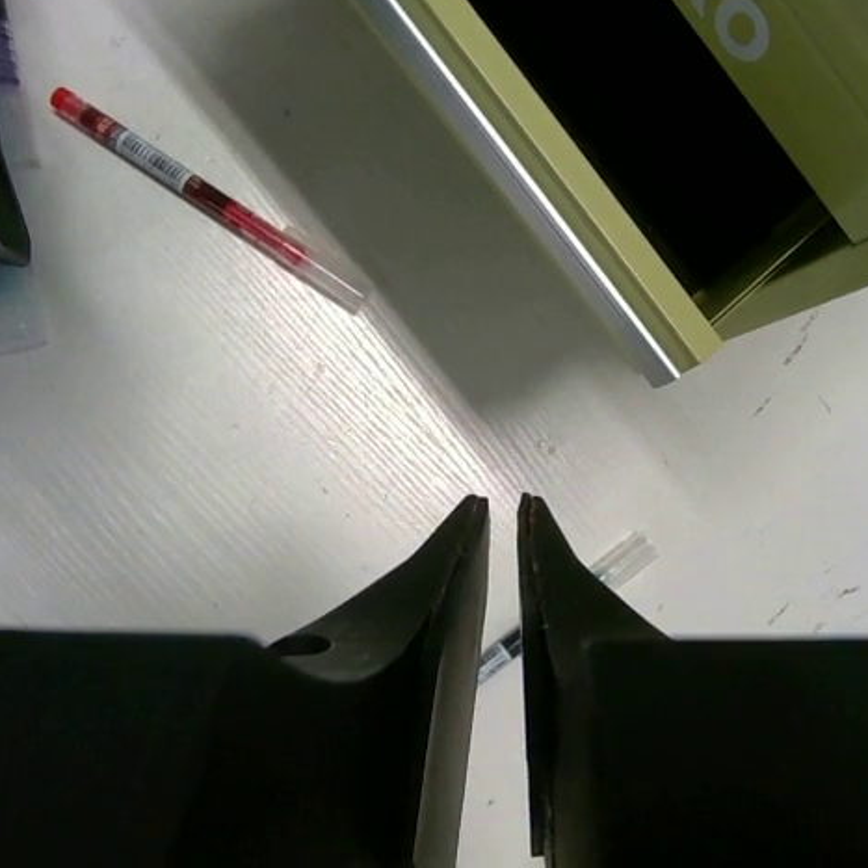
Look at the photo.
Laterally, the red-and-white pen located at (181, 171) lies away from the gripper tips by 0.138m to the left.
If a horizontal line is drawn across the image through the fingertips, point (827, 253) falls above it.
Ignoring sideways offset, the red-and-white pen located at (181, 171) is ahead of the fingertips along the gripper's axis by 0.184m.
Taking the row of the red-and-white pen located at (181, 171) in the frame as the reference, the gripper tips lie below it.
